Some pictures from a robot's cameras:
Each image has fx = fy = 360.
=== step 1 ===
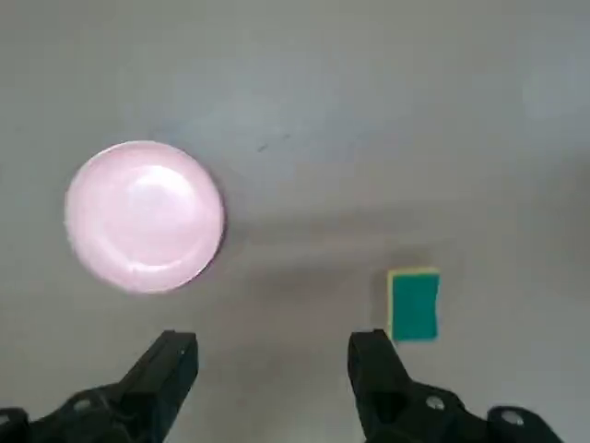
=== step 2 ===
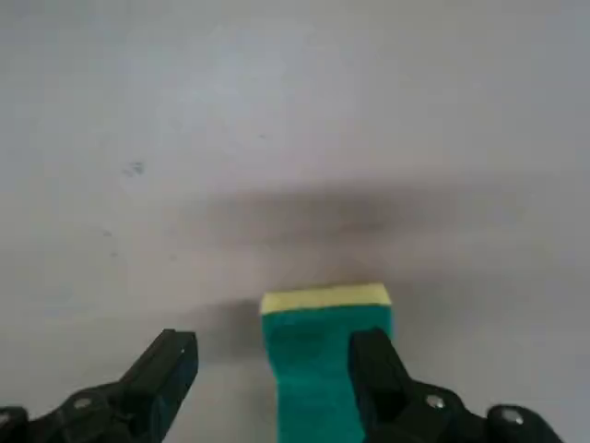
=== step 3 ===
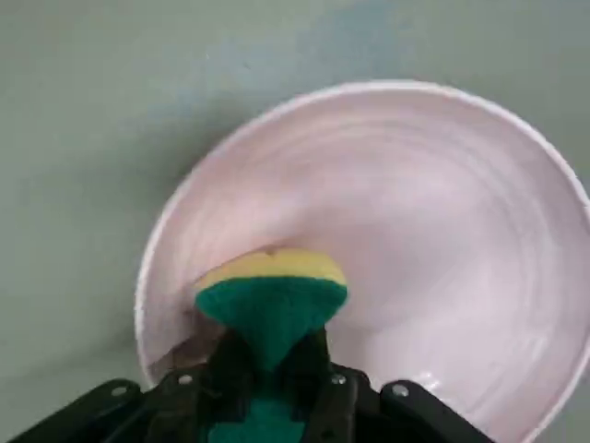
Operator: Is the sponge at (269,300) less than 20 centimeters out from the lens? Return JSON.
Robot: {"answer": true}
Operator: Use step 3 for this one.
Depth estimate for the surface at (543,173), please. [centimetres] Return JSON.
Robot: {"answer_cm": 14.2}
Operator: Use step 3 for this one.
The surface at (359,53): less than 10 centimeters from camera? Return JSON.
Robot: {"answer": false}
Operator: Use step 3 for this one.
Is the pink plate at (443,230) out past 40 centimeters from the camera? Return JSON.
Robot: {"answer": false}
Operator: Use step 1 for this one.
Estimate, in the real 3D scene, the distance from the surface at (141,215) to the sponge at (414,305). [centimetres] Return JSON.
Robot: {"answer_cm": 39.6}
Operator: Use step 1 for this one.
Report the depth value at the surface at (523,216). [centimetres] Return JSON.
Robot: {"answer_cm": 51.5}
